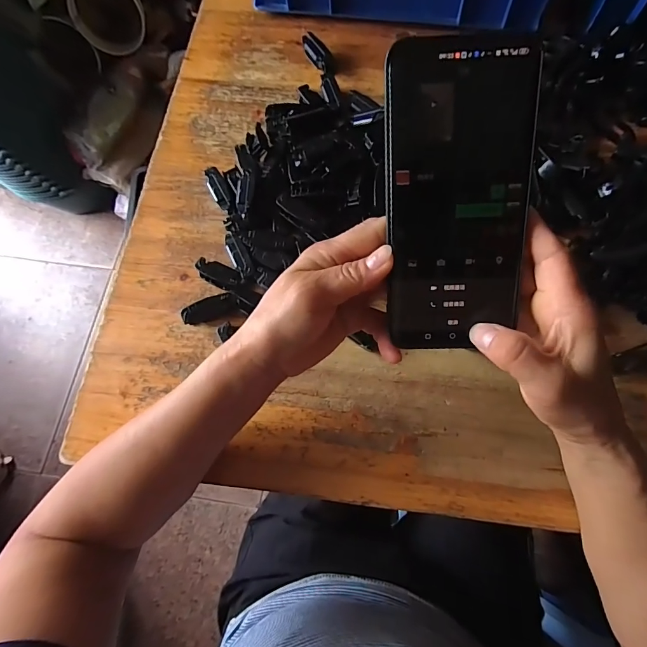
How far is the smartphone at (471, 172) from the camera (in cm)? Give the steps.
Opposite edges: (461, 33), (461, 347)
Actual size parallel to the image plane ≈ 17.5 cm
Size in the image = 347 - 33 = 314 px
Focal length ≈ 370 px
Depth = focal length × actual size / size in the image = 370 × 17.5 / 314 = 20.6 cm
